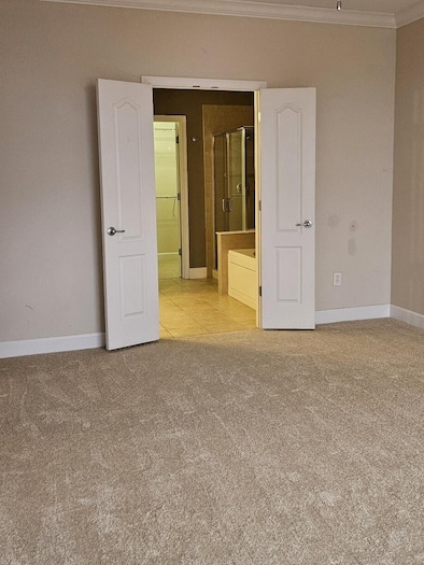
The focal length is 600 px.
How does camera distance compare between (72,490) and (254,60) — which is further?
(254,60)

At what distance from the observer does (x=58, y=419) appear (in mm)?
3397

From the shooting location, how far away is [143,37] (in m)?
4.63

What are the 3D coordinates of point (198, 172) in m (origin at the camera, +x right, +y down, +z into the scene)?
(-0.17, -1.40, 7.60)

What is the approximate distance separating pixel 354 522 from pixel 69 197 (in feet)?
10.7

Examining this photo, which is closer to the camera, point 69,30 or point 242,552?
point 242,552

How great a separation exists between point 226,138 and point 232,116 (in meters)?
0.39

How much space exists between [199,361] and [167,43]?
8.18 ft

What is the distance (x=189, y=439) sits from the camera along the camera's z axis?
3.06 meters

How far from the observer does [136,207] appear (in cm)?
464

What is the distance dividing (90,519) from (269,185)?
128 inches

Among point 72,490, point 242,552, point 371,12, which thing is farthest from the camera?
point 371,12

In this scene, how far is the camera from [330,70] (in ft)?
16.7

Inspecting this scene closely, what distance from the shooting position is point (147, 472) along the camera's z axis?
8.97ft

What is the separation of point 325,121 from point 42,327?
9.53 ft

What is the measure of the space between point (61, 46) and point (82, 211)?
4.03 feet

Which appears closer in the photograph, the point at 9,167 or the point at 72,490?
the point at 72,490

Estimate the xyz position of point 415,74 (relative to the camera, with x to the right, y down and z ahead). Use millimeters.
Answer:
(1744, -1778, 4949)

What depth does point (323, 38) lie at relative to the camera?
5039 millimetres

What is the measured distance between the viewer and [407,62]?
5.05 meters

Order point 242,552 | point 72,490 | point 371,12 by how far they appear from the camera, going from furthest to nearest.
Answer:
point 371,12 > point 72,490 > point 242,552

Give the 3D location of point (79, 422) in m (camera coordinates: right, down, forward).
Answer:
(-0.71, 0.75, 3.34)

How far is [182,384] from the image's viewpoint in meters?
3.87
